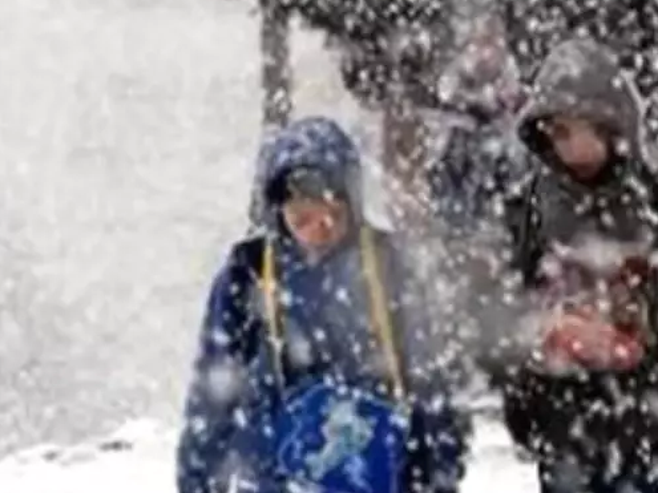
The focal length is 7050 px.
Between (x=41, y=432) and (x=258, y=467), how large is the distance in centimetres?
5292

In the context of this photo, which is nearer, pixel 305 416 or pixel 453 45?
pixel 305 416

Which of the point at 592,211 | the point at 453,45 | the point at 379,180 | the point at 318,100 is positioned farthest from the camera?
the point at 318,100

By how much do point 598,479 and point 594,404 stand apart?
0.18 m

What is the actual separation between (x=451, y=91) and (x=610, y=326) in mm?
15660

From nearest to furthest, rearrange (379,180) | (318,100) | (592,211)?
1. (592,211)
2. (379,180)
3. (318,100)

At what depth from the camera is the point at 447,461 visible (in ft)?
46.9

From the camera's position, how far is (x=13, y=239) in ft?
259

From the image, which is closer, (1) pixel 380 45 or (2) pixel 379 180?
(1) pixel 380 45

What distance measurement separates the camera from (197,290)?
75.1m

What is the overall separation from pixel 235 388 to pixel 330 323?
35 centimetres

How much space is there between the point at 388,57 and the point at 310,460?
16834mm

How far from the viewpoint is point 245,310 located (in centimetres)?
1442

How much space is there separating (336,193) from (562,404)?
24.3 inches

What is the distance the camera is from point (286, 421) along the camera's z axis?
557 inches

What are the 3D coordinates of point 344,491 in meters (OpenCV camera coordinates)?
(0.03, 0.49, 14.12)

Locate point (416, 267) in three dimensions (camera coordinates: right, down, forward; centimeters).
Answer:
(18, 4, 1441)

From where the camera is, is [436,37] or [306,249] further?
[436,37]

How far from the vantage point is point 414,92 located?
3123cm

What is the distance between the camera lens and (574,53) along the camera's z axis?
45.3 ft

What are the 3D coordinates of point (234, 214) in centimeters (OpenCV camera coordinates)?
(-106, -36, 7944)

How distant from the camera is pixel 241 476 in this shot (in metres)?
14.3

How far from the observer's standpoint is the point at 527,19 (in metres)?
30.0
